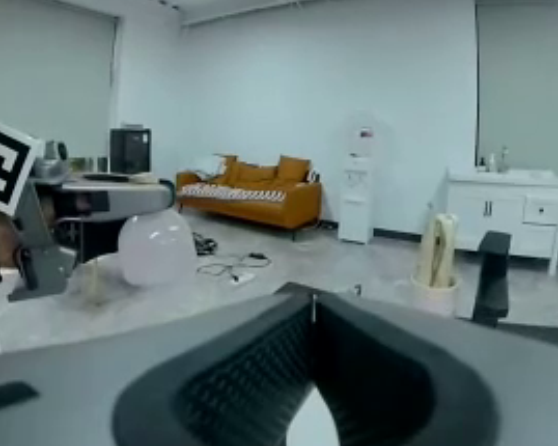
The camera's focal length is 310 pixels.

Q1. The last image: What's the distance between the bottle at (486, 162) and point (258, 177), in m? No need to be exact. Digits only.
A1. 2.5

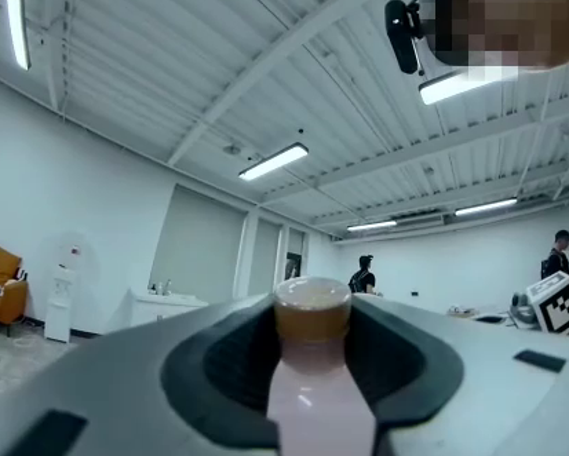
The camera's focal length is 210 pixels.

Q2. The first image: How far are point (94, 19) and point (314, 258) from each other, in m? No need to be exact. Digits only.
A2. 4.0

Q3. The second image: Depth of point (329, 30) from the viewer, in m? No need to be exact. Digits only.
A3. 1.1

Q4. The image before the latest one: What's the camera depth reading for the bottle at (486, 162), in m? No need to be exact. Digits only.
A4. 2.5

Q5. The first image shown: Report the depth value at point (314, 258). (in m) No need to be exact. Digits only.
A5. 2.8

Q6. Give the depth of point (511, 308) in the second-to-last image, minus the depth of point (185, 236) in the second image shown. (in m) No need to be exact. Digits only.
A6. -1.6

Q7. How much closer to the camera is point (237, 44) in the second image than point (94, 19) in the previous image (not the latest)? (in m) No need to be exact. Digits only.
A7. 1.9

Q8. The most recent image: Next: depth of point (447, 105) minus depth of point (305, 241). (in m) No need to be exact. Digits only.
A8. -3.7

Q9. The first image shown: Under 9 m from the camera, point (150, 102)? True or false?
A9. True

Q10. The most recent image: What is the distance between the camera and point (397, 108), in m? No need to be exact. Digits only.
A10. 1.6

